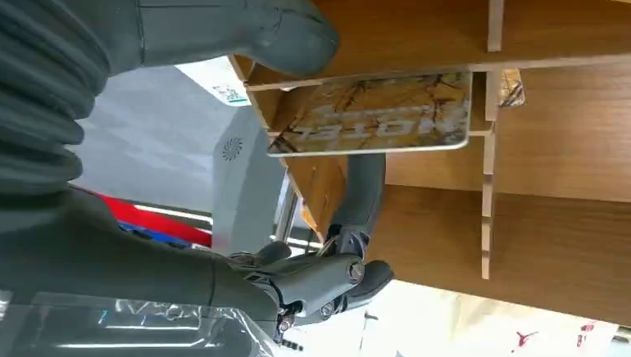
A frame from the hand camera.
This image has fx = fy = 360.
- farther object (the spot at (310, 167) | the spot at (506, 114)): The spot at (310, 167)
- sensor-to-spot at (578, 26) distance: 9.7cm
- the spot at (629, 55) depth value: 8.7cm
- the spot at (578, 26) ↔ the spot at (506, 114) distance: 7.0cm
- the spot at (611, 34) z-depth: 9.1cm
